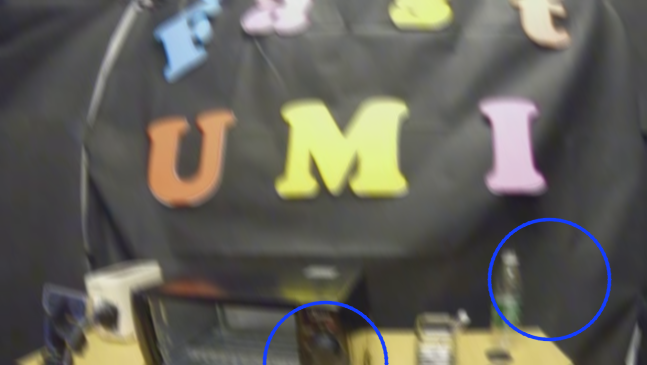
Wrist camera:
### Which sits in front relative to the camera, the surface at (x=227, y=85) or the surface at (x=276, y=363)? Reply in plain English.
The surface at (x=276, y=363) is closer.

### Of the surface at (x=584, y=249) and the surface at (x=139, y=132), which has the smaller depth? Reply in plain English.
The surface at (x=584, y=249) is nearer the lens.

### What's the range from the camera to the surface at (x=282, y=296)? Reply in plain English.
Roughly 0.414 metres from the viewpoint.

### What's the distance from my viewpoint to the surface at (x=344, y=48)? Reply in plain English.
The camera is 1.019 metres from the surface at (x=344, y=48).

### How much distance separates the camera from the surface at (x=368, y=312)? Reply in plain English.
Roughly 0.578 metres.

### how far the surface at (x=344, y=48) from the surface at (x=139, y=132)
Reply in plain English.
About 0.713 metres.

